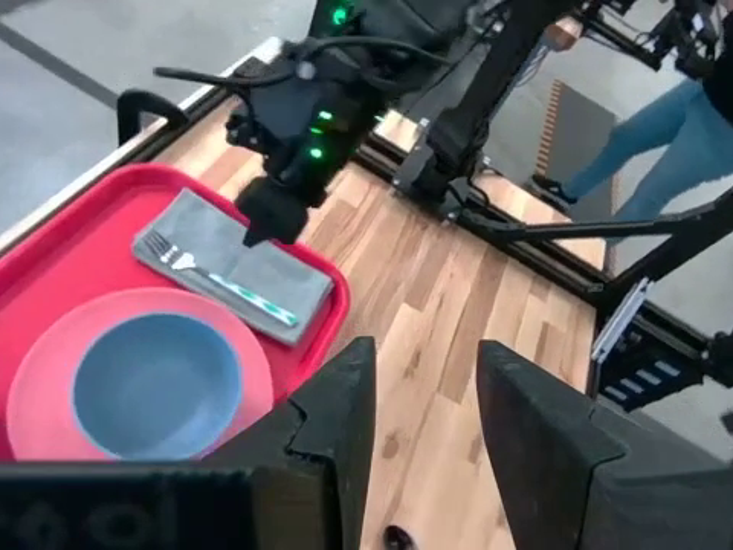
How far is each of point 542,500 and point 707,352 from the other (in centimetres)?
100.0

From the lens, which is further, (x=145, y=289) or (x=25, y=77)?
(x=25, y=77)

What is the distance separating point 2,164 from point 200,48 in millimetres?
969

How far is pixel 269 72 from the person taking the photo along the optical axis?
1.279 ft

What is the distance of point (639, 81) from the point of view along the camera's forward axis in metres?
3.61

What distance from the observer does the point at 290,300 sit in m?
0.65

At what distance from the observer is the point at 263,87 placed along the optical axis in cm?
39.5

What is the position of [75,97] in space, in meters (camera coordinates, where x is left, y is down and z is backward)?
(1.034, -0.633, -1.795)

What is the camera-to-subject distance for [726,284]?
104.75 inches

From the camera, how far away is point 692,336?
888mm

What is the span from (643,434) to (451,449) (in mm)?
602

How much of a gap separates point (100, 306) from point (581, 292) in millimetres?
740

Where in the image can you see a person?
(691,106)

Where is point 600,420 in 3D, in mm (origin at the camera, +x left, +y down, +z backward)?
(-33, 21, -68)

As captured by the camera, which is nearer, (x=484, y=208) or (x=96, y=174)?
(x=96, y=174)

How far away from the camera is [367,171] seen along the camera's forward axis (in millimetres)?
853

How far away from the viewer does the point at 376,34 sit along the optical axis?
0.40 metres
